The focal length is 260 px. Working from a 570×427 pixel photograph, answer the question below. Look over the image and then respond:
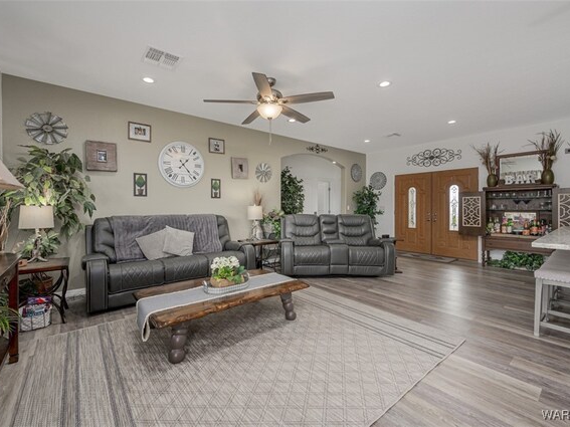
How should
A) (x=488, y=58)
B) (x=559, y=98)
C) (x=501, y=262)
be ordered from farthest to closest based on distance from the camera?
(x=501, y=262) > (x=559, y=98) > (x=488, y=58)

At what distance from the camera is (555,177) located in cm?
492

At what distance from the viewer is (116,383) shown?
172cm

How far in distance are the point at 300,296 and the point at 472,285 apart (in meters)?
2.63

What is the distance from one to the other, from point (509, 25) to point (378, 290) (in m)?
3.05

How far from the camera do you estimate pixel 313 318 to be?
2747 millimetres

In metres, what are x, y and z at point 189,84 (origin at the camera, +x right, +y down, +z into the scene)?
(-1.19, -1.59, 3.24)

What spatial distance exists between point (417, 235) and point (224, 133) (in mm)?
5226

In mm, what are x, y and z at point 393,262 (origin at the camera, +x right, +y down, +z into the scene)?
(1763, 804, 4383)

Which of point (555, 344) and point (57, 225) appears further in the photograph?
point (57, 225)

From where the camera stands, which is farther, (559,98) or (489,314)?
(559,98)

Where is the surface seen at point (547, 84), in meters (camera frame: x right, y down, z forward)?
(3.25, -1.60, 3.40)

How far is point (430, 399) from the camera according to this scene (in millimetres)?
1649

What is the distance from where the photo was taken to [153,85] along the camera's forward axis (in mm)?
3272

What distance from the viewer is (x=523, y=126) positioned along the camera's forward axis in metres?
5.17

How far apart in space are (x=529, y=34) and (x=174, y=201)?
4.57 metres

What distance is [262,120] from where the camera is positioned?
470cm

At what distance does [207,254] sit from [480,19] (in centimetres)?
370

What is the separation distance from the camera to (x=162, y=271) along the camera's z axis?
311cm

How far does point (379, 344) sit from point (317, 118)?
3.57m

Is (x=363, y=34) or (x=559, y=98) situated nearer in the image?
(x=363, y=34)

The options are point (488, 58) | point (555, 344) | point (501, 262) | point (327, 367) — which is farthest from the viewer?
point (501, 262)

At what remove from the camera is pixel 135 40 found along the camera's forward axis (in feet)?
7.73
